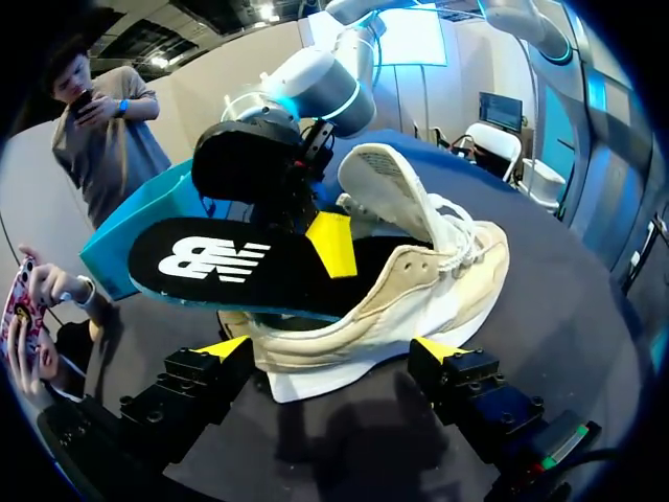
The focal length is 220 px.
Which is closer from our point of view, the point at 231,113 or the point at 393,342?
the point at 393,342

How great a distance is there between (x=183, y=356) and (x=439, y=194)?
0.44 meters

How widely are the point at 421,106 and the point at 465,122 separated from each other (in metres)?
0.61

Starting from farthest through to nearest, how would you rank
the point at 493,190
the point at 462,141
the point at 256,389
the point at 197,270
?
1. the point at 462,141
2. the point at 493,190
3. the point at 256,389
4. the point at 197,270

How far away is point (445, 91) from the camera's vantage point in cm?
159.2

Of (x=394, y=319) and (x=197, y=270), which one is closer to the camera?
(x=197, y=270)

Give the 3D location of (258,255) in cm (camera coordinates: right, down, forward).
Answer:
(-3.8, 0.0, 11.0)

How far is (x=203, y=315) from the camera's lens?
0.25 metres

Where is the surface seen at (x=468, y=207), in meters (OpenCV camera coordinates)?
(0.240, -0.086, 0.331)

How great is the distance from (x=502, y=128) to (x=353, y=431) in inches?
108.97

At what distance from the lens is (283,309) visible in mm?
102

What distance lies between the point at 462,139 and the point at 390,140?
734 millimetres

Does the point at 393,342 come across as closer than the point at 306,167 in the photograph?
Yes

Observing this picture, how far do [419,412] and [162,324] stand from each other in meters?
0.34

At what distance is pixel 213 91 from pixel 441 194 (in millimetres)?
2461

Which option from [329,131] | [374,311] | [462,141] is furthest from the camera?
[462,141]

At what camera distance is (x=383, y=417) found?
14.0 centimetres

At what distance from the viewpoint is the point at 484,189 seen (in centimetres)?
37.2

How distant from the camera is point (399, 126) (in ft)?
6.11

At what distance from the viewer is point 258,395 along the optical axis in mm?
168

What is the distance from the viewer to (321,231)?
0.426 ft

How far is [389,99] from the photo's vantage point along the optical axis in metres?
1.69

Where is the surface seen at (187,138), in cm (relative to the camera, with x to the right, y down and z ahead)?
(-164.3, -133.1, 184.6)
